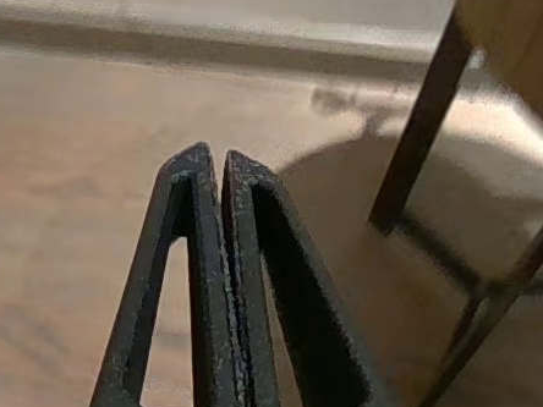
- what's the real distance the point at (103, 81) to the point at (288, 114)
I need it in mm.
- ~278 mm
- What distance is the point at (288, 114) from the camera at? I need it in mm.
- ~1169 mm
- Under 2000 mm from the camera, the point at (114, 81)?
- yes
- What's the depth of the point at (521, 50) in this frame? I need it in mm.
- ~468 mm
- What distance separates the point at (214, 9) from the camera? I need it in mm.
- ~1087 mm
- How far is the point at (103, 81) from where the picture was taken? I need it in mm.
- ~1168 mm
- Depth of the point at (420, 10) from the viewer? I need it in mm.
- ~1072 mm
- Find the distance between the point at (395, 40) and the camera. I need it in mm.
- ~1106 mm
